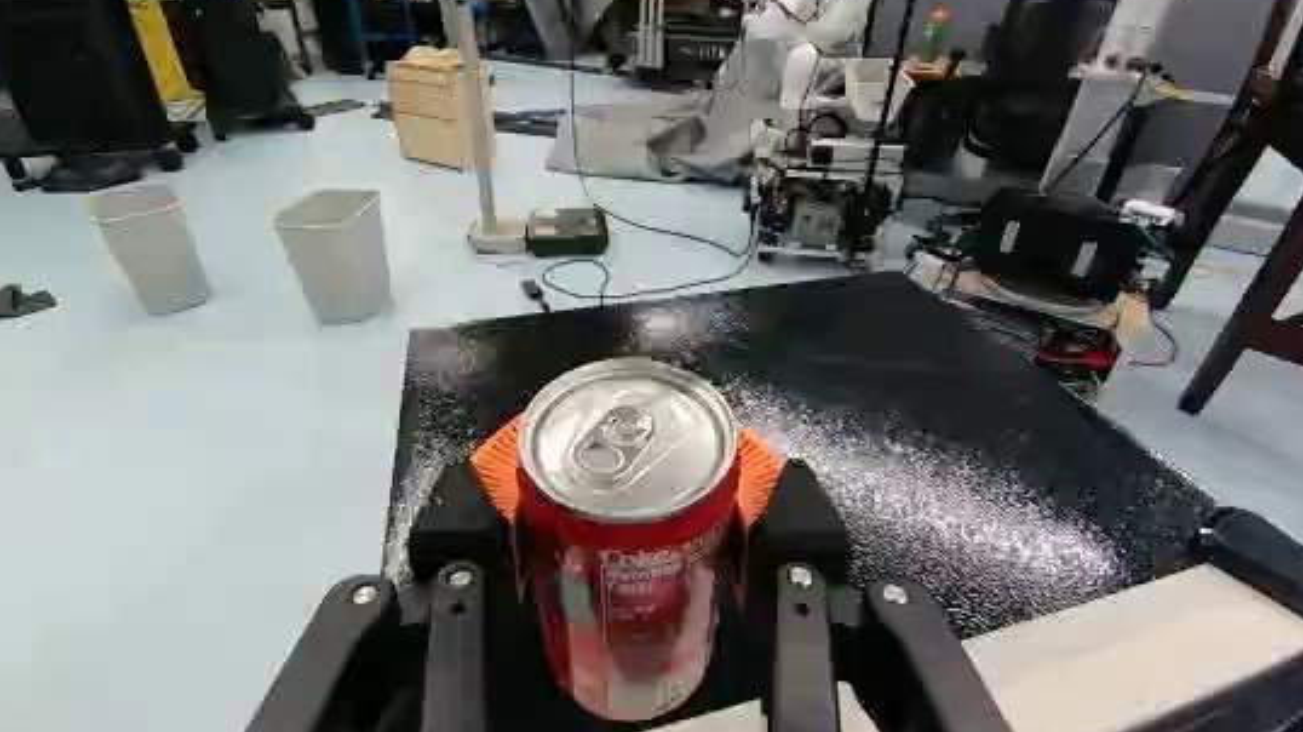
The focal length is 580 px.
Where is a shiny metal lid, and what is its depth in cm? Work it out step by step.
Position in the image: (616, 435)
Edges: (519, 438), (735, 438)
Span in pixels = 735 − 519 = 216 px
Actual span ≈ 5.6 cm
Distance = focal length × actual span / span in pixels = 580 × 5.6 / 216 = 15.0 cm
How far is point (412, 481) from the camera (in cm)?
34.9
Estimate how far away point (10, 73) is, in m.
2.900
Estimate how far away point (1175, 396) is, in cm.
173.9
